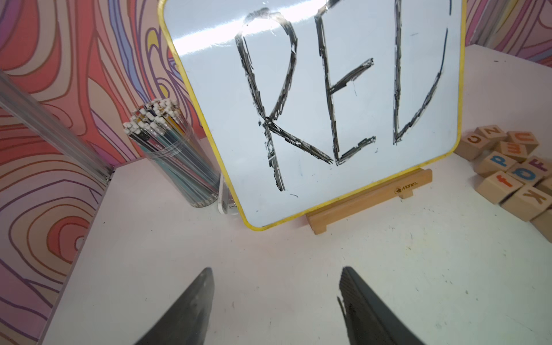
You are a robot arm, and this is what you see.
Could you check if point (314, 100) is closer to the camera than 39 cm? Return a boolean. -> true
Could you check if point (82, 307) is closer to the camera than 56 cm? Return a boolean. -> true
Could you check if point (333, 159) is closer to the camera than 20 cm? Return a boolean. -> false
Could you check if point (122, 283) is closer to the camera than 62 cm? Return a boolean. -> true
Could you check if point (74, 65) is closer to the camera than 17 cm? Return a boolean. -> false
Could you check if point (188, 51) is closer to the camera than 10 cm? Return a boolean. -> false
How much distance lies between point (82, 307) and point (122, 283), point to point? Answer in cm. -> ~6.5 cm
